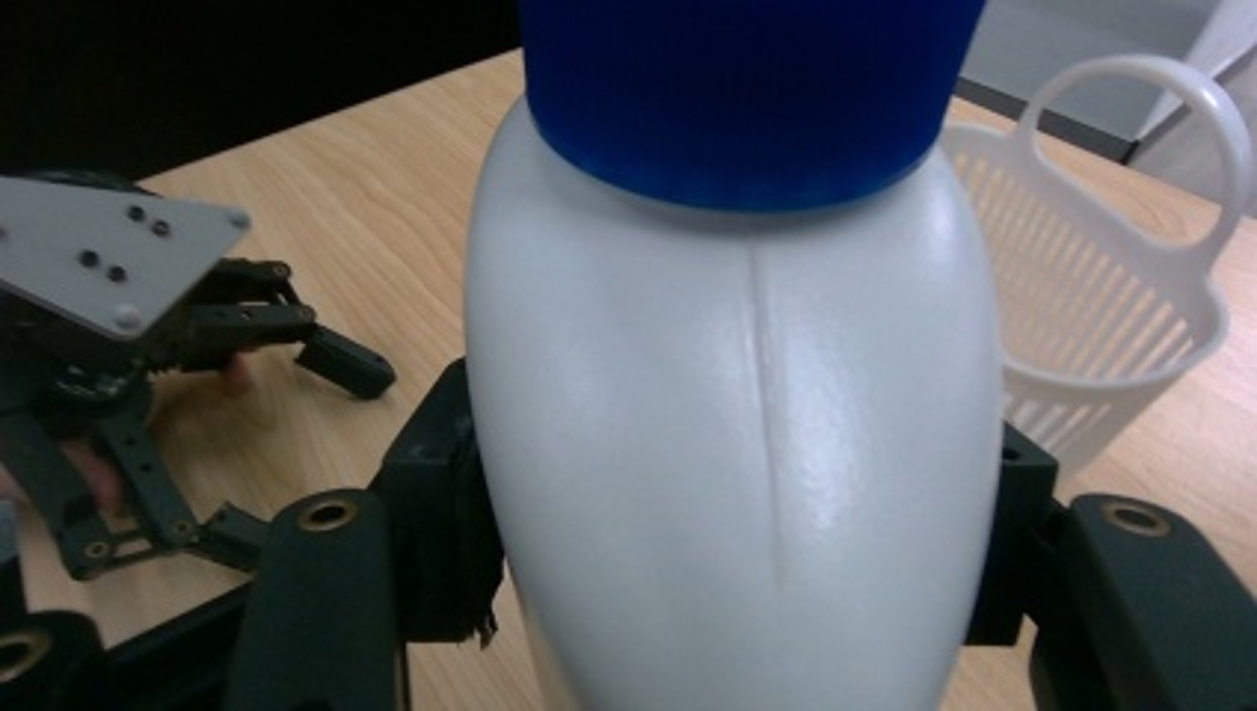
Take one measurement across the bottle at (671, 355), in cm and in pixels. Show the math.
True size ~ 5.5 cm
Edge pixels: (469, 355), (997, 355)
Apparent size = 997 - 469 = 528 px
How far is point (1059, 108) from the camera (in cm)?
143.6
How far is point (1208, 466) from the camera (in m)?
0.267
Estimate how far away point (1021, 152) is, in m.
0.262
